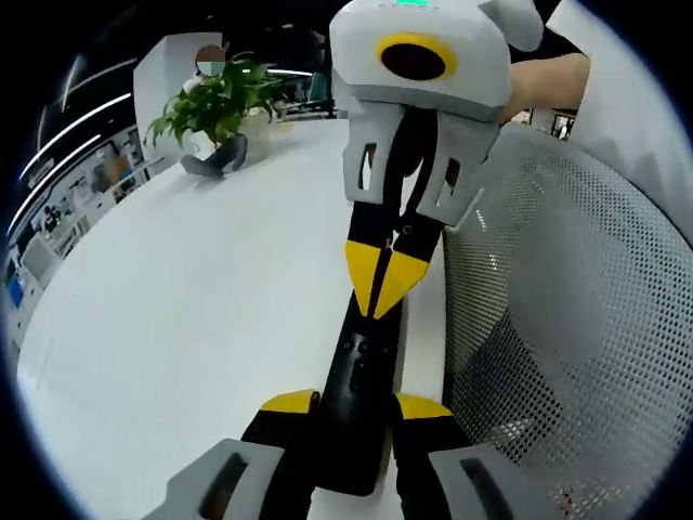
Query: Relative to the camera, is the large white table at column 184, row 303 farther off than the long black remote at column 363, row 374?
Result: Yes
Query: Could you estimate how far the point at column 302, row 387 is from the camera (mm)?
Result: 128 millimetres
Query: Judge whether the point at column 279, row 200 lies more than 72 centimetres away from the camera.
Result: No
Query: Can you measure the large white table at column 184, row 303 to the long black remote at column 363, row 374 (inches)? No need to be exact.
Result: 7 inches
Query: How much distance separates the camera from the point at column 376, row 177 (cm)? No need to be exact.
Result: 11 centimetres
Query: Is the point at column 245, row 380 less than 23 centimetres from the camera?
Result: Yes
